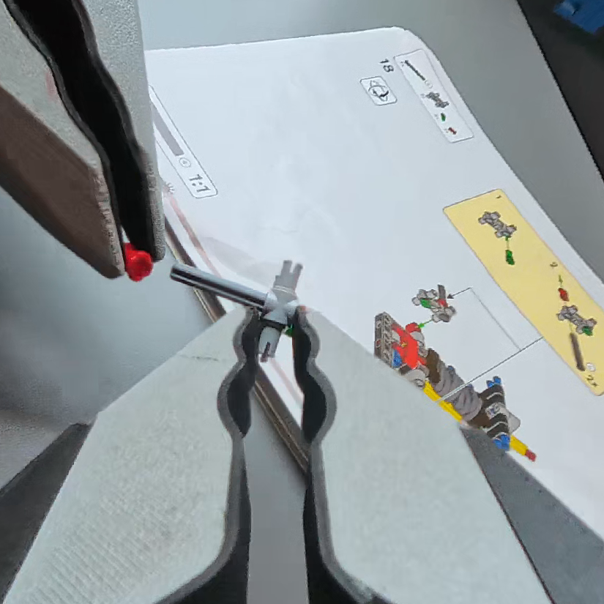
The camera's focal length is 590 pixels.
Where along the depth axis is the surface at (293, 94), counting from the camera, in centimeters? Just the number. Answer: 28
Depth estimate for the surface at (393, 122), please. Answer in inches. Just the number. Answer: 12
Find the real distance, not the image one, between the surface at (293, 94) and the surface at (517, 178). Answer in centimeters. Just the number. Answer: 13
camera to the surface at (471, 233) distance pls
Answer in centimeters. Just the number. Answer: 28
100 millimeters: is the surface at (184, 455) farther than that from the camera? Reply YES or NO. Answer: NO
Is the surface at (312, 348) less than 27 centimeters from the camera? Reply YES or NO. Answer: YES
